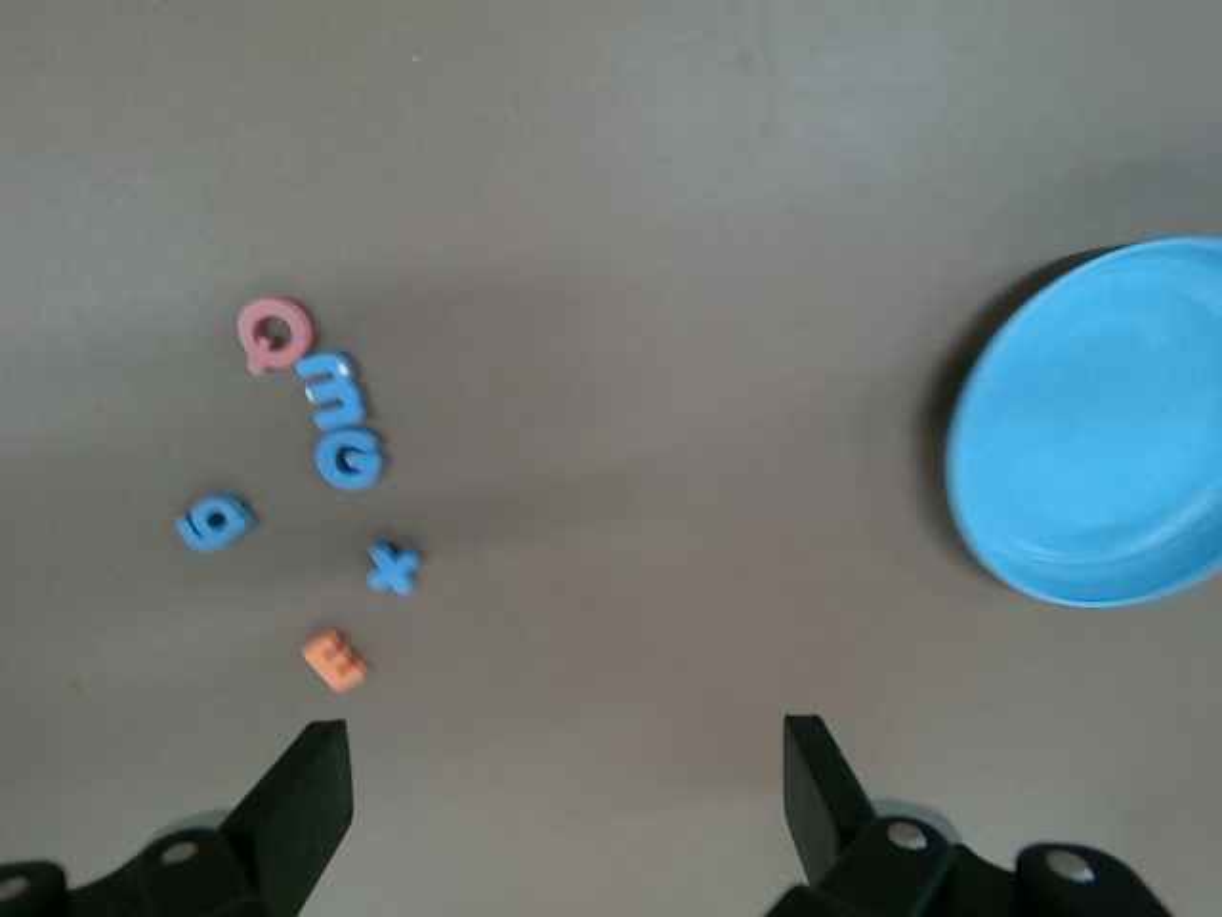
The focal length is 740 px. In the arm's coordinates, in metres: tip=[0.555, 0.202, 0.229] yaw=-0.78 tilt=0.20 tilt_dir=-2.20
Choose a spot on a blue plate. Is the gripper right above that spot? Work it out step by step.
Blue plate: at (1083, 447)
Where the gripper would land: (575, 438)
Offset right in the image ≈ 0.276 m
Offset up in the image ≈ -0.011 m
Image right, in the arm's axes = (cos(yaw), sin(yaw)) = (cos(-0.78), sin(-0.78)) = (0.711, -0.703)
Image up, in the arm's axes = (-sin(yaw), cos(yaw)) = (0.703, 0.711)
Move = offset right · image right + offset up · image up = 0.276 · (0.711, -0.703) + (-0.011) · (0.703, 0.711) = (0.189, -0.202) m
Goal = tip + move = (0.555, 0.202) + (0.189, -0.202) = (0.744, 0.000) m
Length of the move = √(0.189² + (-0.202)²) = 0.277 m
Lined up (within 0.02 m)? 0.277 ≥ 0.02, so no
